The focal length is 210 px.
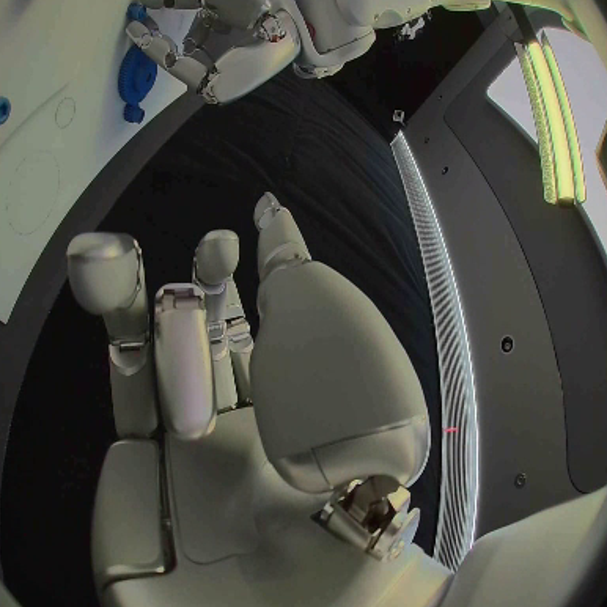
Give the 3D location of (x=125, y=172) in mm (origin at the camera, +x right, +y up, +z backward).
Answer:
(-266, 157, -219)

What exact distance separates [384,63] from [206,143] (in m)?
2.87

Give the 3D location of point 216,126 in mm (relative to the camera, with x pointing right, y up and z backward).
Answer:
(-400, 675, -803)

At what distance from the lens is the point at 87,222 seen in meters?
0.17

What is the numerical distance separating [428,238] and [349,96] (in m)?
1.88

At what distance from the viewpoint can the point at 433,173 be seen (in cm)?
206.0

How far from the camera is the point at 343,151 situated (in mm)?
1587

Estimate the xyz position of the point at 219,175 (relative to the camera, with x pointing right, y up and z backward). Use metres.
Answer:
(-0.332, 0.413, -0.739)

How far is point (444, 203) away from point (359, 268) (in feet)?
5.01

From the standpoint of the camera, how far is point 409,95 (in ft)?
7.60

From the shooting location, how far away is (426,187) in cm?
211.2

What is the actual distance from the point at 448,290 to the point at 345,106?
209.0 centimetres

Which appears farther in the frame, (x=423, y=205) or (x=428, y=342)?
(x=423, y=205)

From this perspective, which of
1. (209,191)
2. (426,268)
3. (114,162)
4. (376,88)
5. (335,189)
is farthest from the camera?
(376,88)

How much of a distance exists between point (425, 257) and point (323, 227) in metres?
1.45

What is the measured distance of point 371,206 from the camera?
1.55 meters

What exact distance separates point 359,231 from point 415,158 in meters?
1.94

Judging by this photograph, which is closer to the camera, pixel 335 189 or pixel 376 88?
pixel 335 189

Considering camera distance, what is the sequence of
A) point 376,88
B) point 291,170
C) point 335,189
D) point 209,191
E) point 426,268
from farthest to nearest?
point 376,88
point 426,268
point 335,189
point 291,170
point 209,191

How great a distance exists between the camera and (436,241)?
188.2 centimetres

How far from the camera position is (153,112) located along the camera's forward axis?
20.7 centimetres

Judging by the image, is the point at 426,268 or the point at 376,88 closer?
the point at 426,268

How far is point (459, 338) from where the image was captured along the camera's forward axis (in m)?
1.46
